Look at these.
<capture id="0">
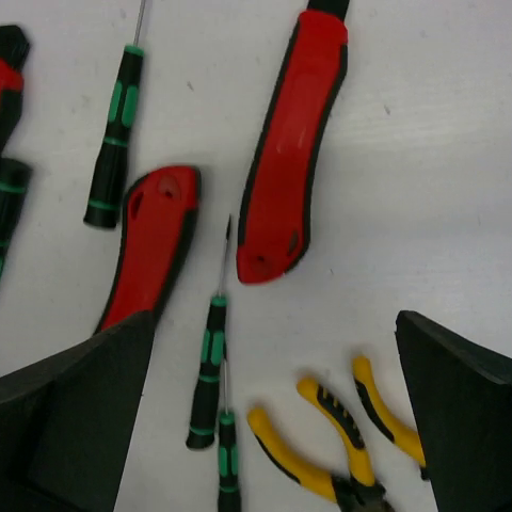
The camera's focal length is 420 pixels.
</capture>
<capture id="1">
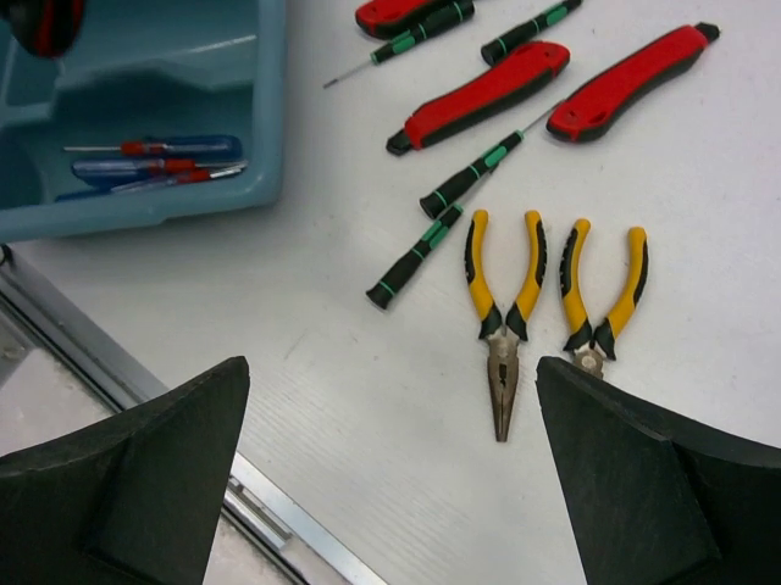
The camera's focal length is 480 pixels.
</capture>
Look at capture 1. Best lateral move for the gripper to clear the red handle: left.
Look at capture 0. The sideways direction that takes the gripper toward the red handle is left.
